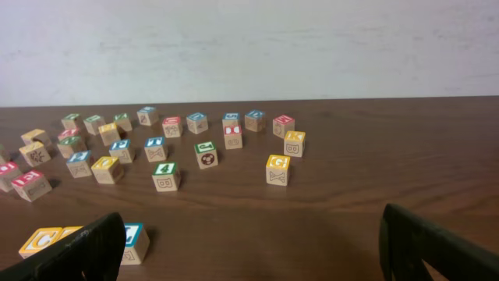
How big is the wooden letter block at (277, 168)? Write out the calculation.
Physical span ≈ 4.0 cm
Endpoints: (276, 184), (279, 155)
Span in pixels = sqrt((279 - 276)^2 + (184 - 155)^2) = 29 px
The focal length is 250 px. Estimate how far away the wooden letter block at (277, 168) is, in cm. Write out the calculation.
Distance from the camera = focal length * physical span / span in pixels = 250 * 4.0 / 29 = 34.5 cm
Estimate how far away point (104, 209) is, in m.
0.34
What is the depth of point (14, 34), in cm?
59.4
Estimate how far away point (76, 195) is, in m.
0.37
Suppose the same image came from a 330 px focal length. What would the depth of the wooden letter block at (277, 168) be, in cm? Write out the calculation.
Distance from the camera = focal length * physical span / span in pixels = 330 * 4.0 / 29 = 45.5 cm
